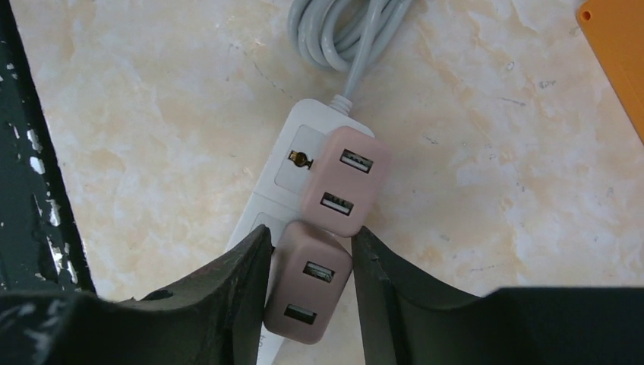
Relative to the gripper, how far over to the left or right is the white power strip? Taken left-right from the claw, the white power strip is located 2.2 centimetres to the left.
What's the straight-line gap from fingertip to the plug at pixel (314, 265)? The plug at pixel (314, 265) lies roughly 2.6 centimetres from the fingertips.
